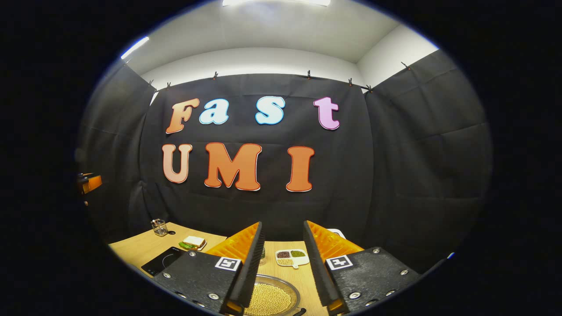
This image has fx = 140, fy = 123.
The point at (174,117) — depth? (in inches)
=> approx. 32.4 in
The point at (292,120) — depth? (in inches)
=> approx. 34.4 in
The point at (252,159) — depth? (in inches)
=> approx. 32.6 in
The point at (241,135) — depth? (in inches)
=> approx. 33.0 in
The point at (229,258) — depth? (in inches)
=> approx. 2.6 in
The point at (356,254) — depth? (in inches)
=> approx. 2.4 in
